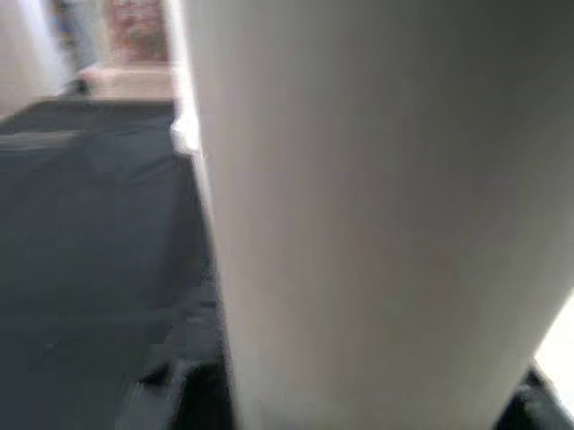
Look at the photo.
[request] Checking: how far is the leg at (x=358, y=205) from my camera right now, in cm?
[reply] Depth: 4.3 cm.
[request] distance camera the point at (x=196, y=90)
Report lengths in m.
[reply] 0.050 m, roughly.
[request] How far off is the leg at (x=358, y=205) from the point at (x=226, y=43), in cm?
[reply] That's roughly 2.4 cm.
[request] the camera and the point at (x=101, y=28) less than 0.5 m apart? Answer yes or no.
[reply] No
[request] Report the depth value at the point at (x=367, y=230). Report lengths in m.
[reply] Maybe 0.044 m.
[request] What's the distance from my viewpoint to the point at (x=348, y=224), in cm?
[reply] 4.4 cm, roughly.
